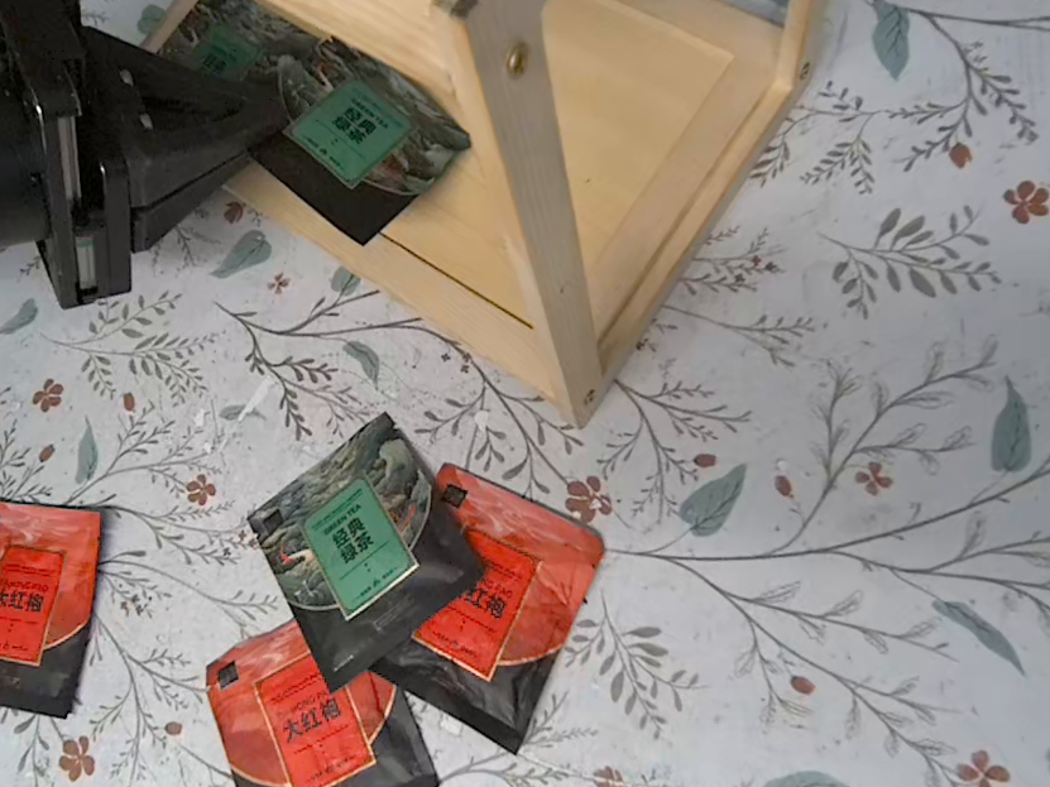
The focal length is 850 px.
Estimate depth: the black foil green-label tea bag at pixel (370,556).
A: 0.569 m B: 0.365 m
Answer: B: 0.365 m
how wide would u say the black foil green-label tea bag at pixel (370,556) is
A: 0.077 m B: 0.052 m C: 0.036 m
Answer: A: 0.077 m
